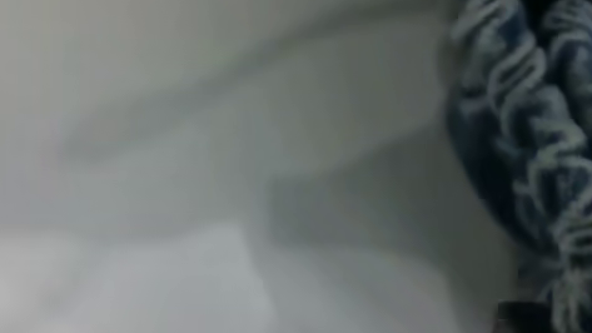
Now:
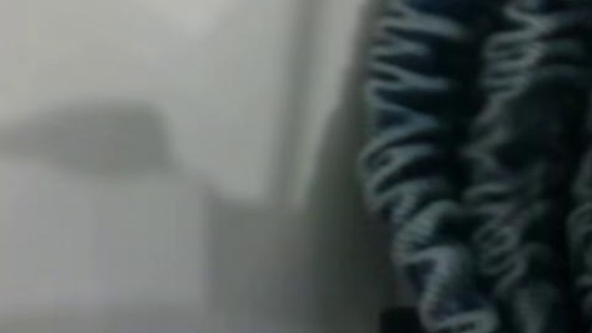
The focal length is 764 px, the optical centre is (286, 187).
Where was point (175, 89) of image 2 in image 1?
out of view
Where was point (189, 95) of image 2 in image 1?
out of view
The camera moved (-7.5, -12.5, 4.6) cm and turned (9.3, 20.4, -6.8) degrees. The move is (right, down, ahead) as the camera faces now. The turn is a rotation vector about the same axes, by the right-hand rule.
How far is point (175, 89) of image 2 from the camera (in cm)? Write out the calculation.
In image 1: out of view, so can't triangulate
Estimated depth ≈ 10.1 cm
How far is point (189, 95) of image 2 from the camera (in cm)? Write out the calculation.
In image 1: out of view, so can't triangulate
Estimated depth ≈ 10.2 cm
